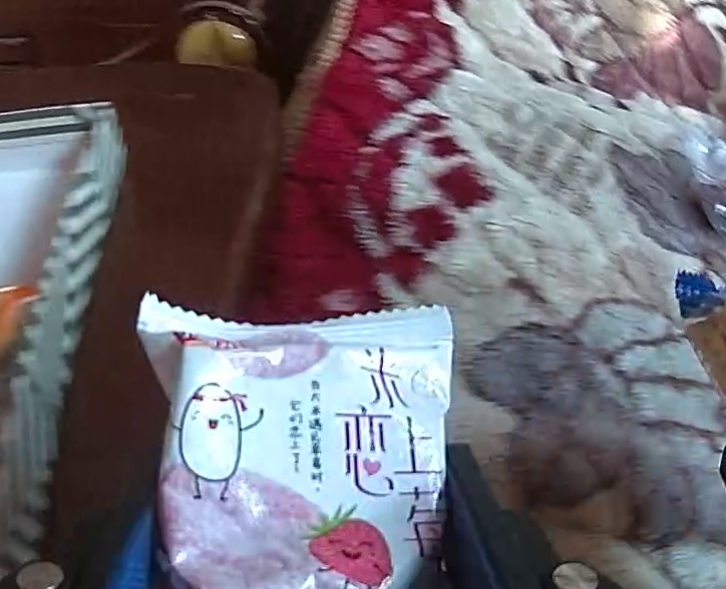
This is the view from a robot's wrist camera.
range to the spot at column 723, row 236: 12.3 inches.
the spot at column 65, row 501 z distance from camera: 7.4 inches.
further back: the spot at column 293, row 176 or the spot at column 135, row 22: The spot at column 135, row 22.
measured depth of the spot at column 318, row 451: 4.2 inches.
